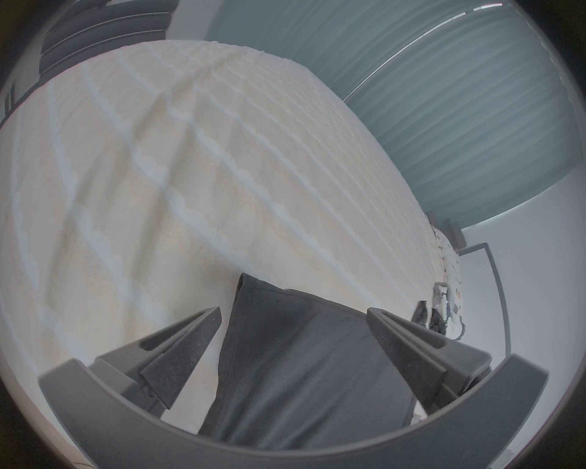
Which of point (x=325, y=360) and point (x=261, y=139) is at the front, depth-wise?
Point (x=325, y=360)
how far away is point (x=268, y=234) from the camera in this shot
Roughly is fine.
Around 17 cm
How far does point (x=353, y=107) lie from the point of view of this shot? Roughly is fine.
Around 99 cm
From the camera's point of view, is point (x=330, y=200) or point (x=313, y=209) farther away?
Point (x=330, y=200)
